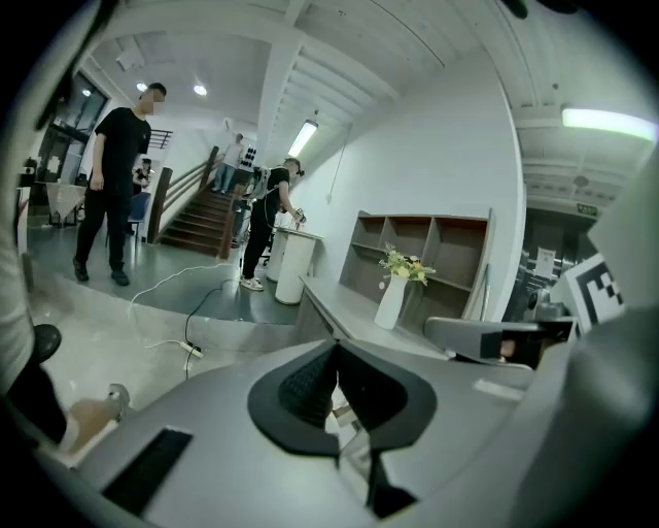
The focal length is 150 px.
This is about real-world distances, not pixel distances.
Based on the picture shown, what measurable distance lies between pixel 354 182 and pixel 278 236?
119.6 centimetres

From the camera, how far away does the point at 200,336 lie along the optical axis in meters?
0.89

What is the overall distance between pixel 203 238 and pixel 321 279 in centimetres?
269.3

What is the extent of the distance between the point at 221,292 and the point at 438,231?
1.78 metres

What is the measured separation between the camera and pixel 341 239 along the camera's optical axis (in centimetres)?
160.4

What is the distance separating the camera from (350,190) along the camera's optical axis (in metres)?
1.62

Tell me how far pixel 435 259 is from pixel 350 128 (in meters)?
2.32

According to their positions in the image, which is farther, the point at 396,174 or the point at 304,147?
the point at 304,147

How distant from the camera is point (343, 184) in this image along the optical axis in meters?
1.77

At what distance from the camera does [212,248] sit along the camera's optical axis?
7.784 feet

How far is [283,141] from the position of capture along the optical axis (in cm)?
267.2

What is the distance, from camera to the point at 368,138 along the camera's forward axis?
1471 mm

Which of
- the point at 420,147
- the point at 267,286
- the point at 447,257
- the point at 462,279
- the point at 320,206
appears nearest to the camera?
the point at 462,279

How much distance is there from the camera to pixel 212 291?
1275 mm

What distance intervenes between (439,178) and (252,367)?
1.14 m

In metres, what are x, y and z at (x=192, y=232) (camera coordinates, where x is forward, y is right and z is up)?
(2.300, -2.600, 0.575)

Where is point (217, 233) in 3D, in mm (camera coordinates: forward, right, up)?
(2623, -2225, 584)

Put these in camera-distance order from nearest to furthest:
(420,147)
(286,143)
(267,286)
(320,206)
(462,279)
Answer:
(462,279) → (420,147) → (267,286) → (320,206) → (286,143)

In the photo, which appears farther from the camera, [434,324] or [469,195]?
[469,195]

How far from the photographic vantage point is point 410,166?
96.2cm

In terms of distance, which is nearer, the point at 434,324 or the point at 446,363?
the point at 446,363

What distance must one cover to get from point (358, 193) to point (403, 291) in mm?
1188

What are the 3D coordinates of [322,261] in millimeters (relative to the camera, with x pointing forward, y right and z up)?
(1864, -104, 23)
